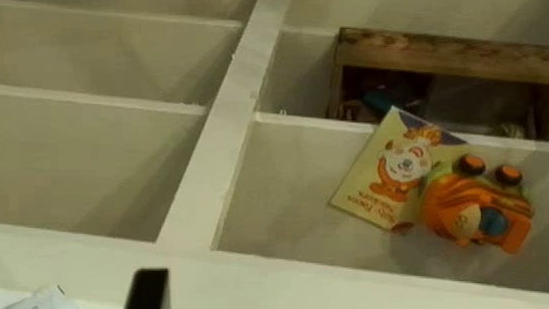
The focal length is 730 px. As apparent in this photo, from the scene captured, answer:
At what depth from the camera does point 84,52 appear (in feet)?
3.52

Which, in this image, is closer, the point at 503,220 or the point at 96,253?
the point at 96,253

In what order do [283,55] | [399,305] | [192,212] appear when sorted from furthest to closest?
[283,55] > [192,212] > [399,305]

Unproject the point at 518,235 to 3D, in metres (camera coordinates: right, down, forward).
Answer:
(0.254, 0.085, 0.781)

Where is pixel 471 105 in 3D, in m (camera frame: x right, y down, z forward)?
(0.298, -0.073, 1.147)

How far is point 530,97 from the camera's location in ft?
3.63

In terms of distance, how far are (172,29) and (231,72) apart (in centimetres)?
21.1

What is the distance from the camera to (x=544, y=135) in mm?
1071

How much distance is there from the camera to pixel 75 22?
1.06 meters

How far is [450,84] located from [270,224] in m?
0.42

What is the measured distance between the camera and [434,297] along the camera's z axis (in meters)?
0.50

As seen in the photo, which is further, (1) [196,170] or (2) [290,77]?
(2) [290,77]

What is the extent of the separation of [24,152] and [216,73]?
0.34 metres

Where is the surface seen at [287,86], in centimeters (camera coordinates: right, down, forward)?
(1.8, -10.4, 115.7)

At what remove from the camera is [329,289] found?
1.647 feet

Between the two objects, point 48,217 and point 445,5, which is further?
point 445,5

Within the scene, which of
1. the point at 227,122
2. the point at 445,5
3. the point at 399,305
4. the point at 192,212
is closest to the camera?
the point at 399,305

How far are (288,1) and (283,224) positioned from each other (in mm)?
386

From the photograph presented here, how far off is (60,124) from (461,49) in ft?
2.05

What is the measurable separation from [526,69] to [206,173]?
0.57 m

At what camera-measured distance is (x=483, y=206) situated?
0.78 meters

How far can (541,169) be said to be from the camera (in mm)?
809

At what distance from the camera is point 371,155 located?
0.81m
